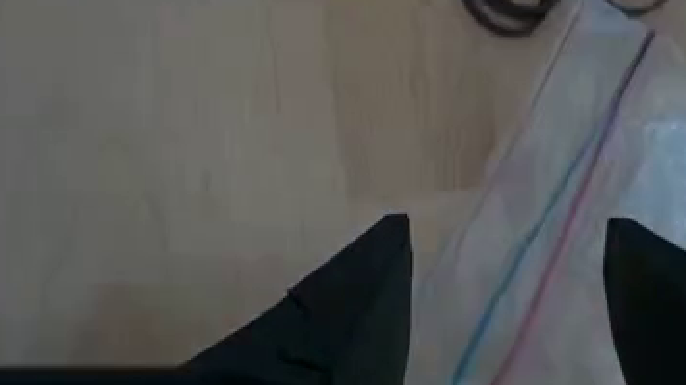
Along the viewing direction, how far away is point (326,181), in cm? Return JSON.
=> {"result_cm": 16.0}
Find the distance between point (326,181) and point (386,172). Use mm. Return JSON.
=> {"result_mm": 16}
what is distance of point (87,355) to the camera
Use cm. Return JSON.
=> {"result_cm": 14.7}
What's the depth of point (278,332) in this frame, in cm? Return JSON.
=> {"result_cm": 7.0}
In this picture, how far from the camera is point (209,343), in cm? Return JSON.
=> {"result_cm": 15.1}
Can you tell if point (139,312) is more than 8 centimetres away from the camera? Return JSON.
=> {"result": true}
